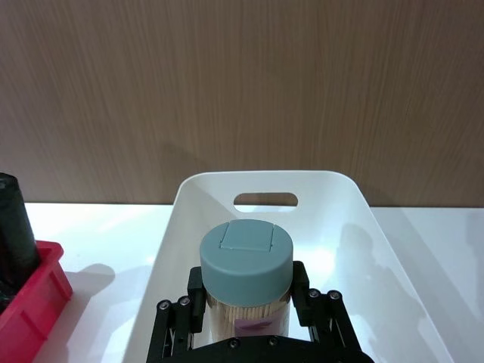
For the grey-blue lid, the width is 4.2 cm.
Ranking the grey-blue lid and the straight-walled white plastic box by depth, the farther comes out as the straight-walled white plastic box.
